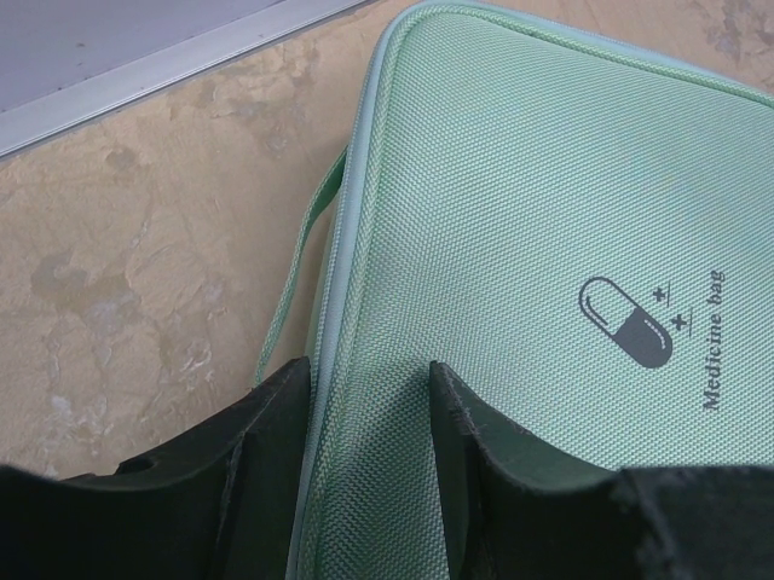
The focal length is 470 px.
The distance between the camera and the little pill logo comes out to 7 inches.
